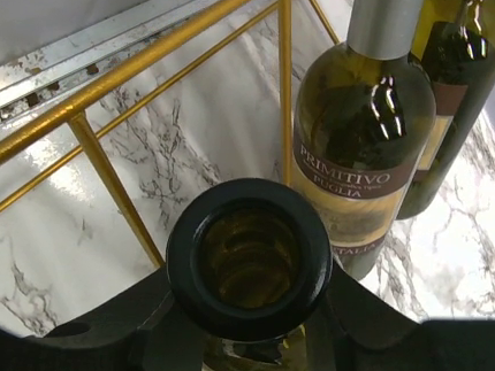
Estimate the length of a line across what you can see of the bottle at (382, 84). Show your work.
True span ~ 6.2 cm
Edge pixels: (317, 59), (435, 105)
Span in the image = sqrt((435 - 317)**2 + (105 - 59)**2) = 127 px
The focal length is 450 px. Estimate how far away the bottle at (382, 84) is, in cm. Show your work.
Depth = focal length * true span / span in the image = 450 * 6.2 / 127 = 22.0 cm
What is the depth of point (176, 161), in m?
0.346
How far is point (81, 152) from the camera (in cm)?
31.3
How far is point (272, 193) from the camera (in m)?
0.100
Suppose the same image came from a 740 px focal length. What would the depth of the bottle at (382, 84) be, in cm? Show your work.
Depth = focal length * true span / span in the image = 740 * 6.2 / 127 = 36.1 cm
